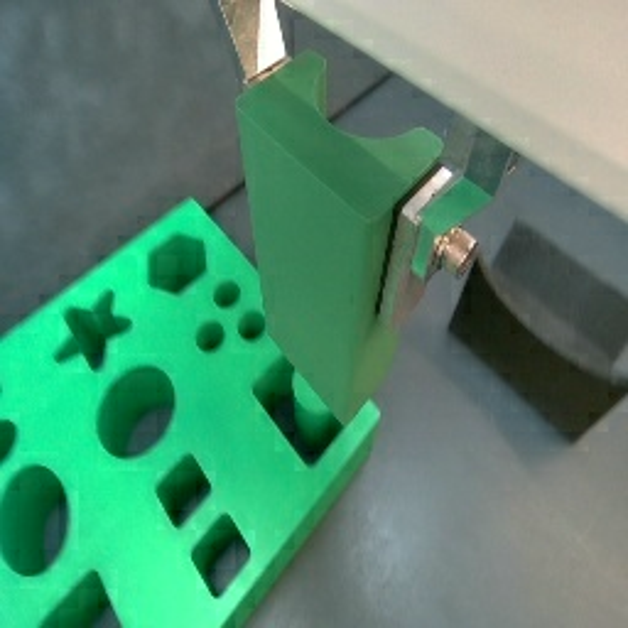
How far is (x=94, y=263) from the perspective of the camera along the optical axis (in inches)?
14.26

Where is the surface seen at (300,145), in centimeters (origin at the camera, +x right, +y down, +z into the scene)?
(-0.2, -3.9, 11.6)

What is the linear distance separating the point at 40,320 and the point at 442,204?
307 millimetres

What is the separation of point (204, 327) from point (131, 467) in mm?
90

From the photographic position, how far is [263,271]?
166 mm

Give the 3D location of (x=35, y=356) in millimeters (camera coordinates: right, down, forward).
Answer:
(-198, 22, 278)

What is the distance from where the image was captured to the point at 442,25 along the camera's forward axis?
6.7 cm

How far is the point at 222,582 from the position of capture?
25.6cm

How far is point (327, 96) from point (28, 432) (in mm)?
404

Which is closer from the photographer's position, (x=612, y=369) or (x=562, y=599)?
(x=562, y=599)

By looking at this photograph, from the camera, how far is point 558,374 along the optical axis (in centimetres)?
28.1

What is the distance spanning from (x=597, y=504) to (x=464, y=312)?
0.140 m

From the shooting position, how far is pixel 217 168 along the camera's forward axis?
0.414 m

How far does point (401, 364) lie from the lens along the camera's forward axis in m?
0.333

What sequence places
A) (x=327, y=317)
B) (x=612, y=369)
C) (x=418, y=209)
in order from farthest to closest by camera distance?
1. (x=612, y=369)
2. (x=327, y=317)
3. (x=418, y=209)

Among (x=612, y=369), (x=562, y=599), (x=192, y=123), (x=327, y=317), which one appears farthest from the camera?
(x=192, y=123)

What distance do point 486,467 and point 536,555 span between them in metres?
0.052

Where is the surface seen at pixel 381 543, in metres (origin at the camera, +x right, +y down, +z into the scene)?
(0.052, 0.119, 0.268)

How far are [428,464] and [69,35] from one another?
40.4 centimetres

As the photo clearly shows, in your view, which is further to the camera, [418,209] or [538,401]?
[538,401]

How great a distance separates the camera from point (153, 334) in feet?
0.940

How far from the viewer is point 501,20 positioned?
6.0 centimetres
